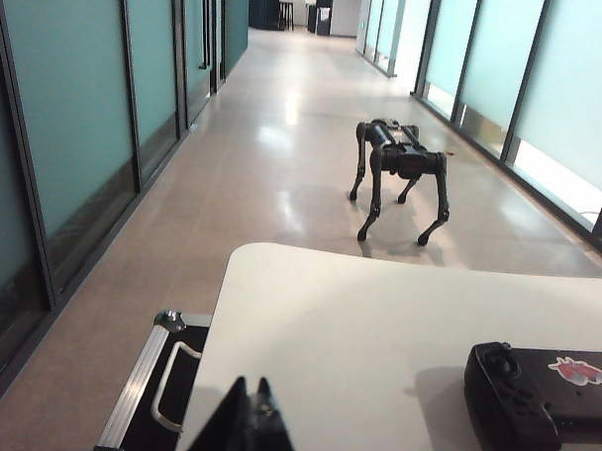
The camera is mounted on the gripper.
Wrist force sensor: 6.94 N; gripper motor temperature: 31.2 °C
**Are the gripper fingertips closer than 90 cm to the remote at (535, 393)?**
yes

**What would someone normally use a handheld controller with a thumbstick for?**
It is normally used to steer or operate a robot, game or other device by hand.

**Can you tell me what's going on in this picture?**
A black four-legged robot stands in a corridor lined with frosted glass panels, beyond a white table with a black controller on it.

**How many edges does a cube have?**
A cube has 12 edges.

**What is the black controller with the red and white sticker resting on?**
The white tabletop.

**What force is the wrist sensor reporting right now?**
The wrist force sensor reads 6.94 N.

